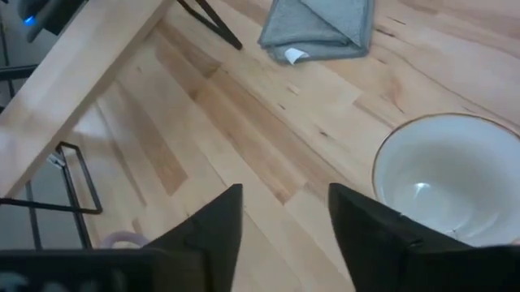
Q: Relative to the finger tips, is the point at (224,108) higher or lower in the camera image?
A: Higher
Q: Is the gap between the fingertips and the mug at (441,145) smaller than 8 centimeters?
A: No
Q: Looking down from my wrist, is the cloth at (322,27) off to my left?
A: No
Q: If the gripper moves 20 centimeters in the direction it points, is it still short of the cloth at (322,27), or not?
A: Yes
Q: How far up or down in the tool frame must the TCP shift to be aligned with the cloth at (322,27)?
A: 8.3 centimeters up
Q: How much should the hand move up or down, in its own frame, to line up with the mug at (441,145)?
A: 2.1 centimeters down
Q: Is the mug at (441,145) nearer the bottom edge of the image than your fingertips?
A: No
